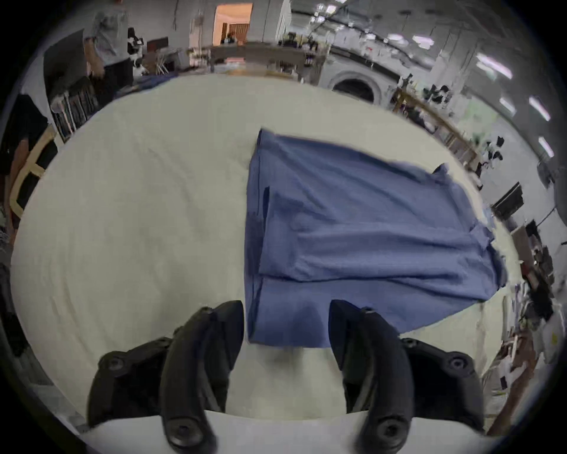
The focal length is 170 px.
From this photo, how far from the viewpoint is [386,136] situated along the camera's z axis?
382mm

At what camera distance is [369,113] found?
0.49 m

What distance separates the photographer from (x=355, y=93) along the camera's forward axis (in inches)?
36.35

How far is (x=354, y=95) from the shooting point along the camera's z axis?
94.1 cm

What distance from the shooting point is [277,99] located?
1.181 ft

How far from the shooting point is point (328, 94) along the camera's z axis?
512 mm

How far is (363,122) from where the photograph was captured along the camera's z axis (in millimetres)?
395

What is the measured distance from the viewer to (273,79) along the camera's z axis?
52.7 centimetres

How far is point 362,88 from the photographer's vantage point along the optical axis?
0.87m
